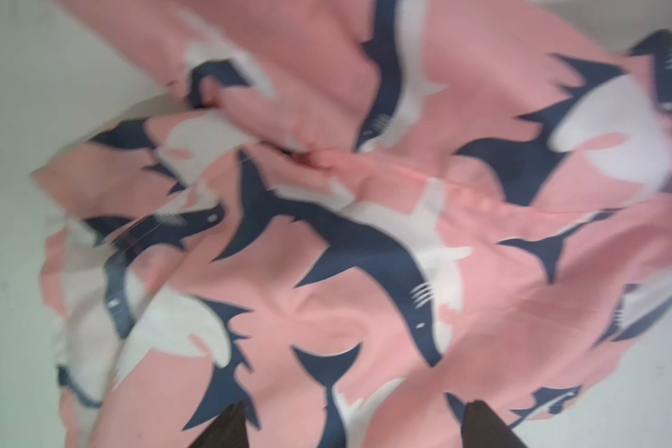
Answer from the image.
Input: Does reaching the pink cloth at (460,254) mean moving the hand left or right?
Output: Right.
Input: how much further does the gripper need to advance to be level with the pink cloth at (460,254)
[centimetres]
Output: Roughly 9.0 cm.
